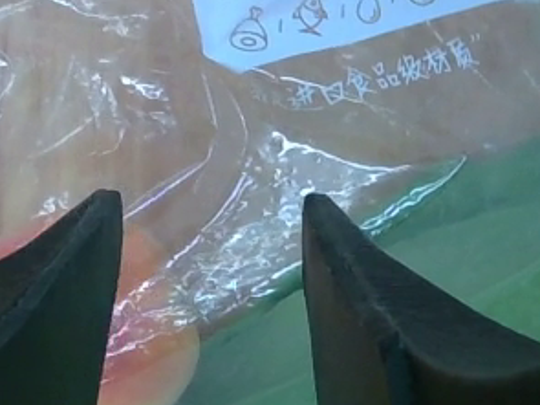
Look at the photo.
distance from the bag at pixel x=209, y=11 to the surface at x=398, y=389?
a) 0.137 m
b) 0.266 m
a)
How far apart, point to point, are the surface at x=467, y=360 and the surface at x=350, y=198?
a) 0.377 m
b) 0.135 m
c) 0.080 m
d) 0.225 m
b)
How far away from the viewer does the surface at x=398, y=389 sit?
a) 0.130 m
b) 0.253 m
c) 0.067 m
c)
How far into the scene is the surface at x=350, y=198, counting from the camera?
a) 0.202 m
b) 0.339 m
a)
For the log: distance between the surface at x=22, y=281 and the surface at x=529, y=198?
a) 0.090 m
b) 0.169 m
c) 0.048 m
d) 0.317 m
b)
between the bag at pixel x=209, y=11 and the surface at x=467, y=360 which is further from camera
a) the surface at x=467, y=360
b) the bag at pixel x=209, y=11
b)
